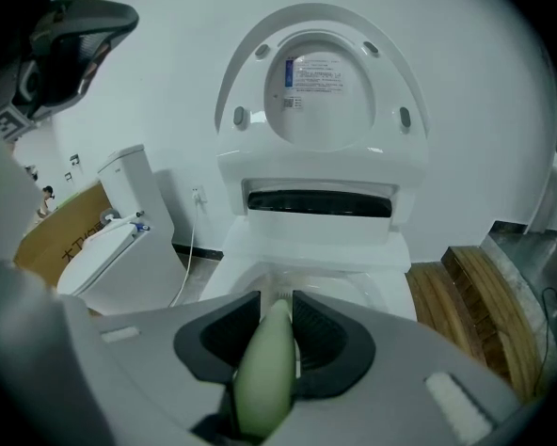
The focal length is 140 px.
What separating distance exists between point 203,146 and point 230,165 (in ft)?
1.023

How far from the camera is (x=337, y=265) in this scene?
0.259m

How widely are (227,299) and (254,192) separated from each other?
0.246m

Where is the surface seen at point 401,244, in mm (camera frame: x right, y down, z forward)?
(261, 46, 245)

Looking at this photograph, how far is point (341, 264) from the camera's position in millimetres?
255

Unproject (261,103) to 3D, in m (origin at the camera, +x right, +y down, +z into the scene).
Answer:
(-0.031, -0.220, 0.211)

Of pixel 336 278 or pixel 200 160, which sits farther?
pixel 200 160

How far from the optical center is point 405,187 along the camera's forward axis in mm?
201

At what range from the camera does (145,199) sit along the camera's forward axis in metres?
0.425

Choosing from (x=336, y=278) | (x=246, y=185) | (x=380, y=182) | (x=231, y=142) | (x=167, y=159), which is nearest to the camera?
(x=380, y=182)

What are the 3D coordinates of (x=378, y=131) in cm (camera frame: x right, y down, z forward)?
(16.4, -14.9, 17.8)

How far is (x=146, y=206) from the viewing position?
0.433 meters

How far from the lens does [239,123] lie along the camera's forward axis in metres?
0.216

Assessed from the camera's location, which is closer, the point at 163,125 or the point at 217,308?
the point at 217,308

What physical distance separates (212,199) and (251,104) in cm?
44.4

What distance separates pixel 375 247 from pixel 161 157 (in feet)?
2.754

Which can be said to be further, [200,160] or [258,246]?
[200,160]

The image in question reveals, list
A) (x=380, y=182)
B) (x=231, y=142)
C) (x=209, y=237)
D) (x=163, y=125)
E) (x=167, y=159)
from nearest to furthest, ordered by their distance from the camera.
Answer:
(x=380, y=182), (x=231, y=142), (x=163, y=125), (x=167, y=159), (x=209, y=237)

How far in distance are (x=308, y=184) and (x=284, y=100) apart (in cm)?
20.9

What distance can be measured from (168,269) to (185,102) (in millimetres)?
716

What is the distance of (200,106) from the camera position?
0.357 m

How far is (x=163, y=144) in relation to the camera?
1.495 ft

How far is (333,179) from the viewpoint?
233 mm
